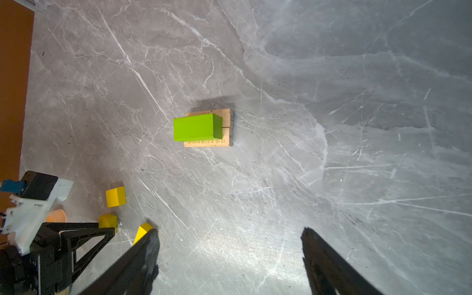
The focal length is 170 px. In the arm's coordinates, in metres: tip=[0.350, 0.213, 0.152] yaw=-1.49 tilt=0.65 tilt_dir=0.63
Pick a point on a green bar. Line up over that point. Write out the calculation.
Green bar: pixel (202, 127)
Where the gripper would land: (266, 190)
Error right in the image ≈ -0.072 m
Error up in the image ≈ 0.078 m
Image right, in the arm's axes = (cos(yaw), sin(yaw)) = (cos(-1.49), sin(-1.49)) = (0.081, -0.997)
Image up, in the arm's axes = (-sin(yaw), cos(yaw)) = (0.997, 0.081)
Move = error right × image right + error up × image up = -0.072 × (0.081, -0.997) + 0.078 × (0.997, 0.081) = (0.072, 0.078) m
Goal = tip + move = (0.350, 0.213) + (0.072, 0.078) = (0.422, 0.291) m
Distance to move = √(0.072² + 0.078²) = 0.106 m
Lined up to begin with (within 0.02 m)? 0.106 ≥ 0.02, so no
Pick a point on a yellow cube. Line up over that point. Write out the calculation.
Yellow cube: pixel (115, 195)
Where the gripper would land: (266, 190)
Error right in the image ≈ -0.267 m
Error up in the image ≈ -0.019 m
Image right, in the arm's axes = (cos(yaw), sin(yaw)) = (cos(-1.49), sin(-1.49)) = (0.081, -0.997)
Image up, in the arm's axes = (-sin(yaw), cos(yaw)) = (0.997, 0.081)
Move = error right × image right + error up × image up = -0.267 × (0.081, -0.997) + (-0.019) × (0.997, 0.081) = (-0.041, 0.265) m
Goal = tip + move = (0.350, 0.213) + (-0.041, 0.265) = (0.309, 0.478) m
Distance to move = √((-0.041)² + 0.265²) = 0.268 m
Lined up to begin with (within 0.02 m)? 0.268 ≥ 0.02, so no
